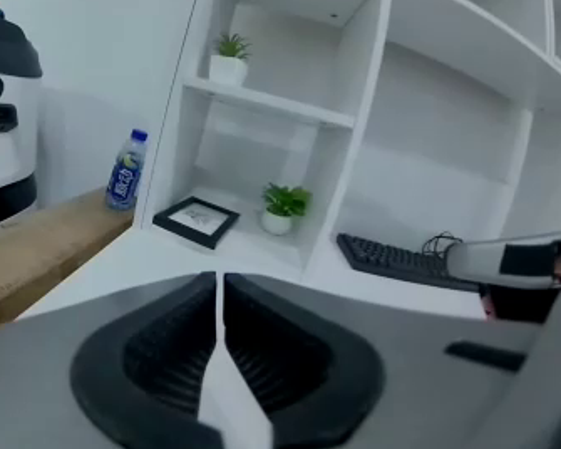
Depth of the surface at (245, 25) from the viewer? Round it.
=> around 46 centimeters
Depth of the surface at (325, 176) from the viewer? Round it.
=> around 43 centimeters
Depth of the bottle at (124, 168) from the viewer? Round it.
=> around 51 centimeters
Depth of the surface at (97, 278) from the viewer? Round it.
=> around 24 centimeters
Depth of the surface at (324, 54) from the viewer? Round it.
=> around 50 centimeters
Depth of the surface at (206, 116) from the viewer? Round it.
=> around 50 centimeters
